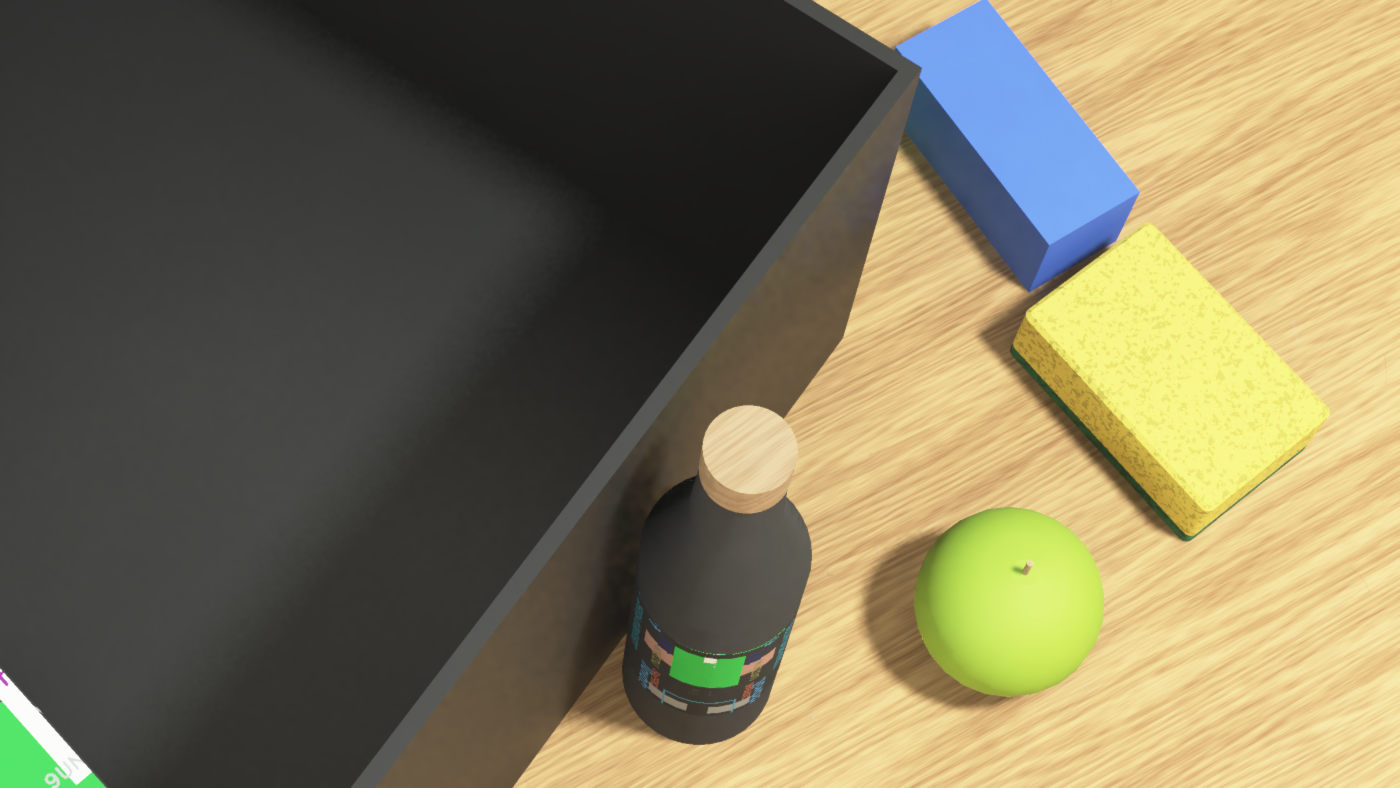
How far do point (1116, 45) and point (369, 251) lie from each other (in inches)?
13.61

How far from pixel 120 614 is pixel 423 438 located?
139 millimetres

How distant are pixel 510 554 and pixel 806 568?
181 mm

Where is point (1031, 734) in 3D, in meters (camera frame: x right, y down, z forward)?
(0.131, 0.135, 1.014)

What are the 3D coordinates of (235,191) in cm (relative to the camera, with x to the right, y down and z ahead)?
(-19.6, -8.5, 108.1)

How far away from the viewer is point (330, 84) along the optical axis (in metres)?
1.105

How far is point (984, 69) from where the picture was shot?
1.083 metres

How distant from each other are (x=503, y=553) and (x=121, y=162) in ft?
0.782

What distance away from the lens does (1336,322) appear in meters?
1.097

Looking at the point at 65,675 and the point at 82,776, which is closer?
the point at 82,776

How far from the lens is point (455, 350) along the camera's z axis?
3.474 feet

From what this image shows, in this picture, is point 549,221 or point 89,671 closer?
point 89,671

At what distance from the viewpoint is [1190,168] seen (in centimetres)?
112.2

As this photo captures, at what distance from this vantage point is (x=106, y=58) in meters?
1.102

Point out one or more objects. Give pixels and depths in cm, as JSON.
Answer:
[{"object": "sponge", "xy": [1167, 381], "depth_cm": 103.8}]

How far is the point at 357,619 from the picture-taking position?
1.010m

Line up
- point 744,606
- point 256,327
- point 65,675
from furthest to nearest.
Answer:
point 256,327, point 65,675, point 744,606

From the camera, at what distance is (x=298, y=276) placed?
1067 mm
